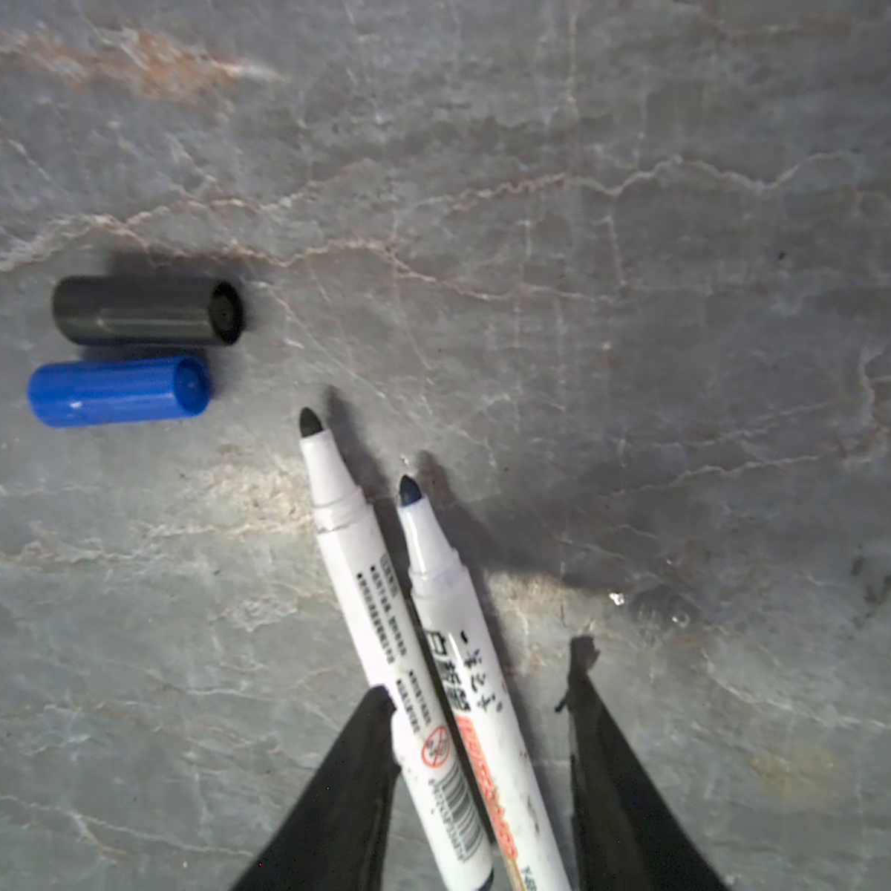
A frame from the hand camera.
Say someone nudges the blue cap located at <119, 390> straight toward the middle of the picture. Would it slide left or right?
right
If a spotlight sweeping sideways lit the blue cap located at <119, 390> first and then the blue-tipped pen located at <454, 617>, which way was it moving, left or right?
right
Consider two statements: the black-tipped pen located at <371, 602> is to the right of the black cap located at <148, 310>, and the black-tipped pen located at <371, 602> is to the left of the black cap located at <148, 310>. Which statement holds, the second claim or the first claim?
the first claim
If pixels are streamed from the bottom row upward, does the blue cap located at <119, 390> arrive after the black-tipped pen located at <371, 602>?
yes
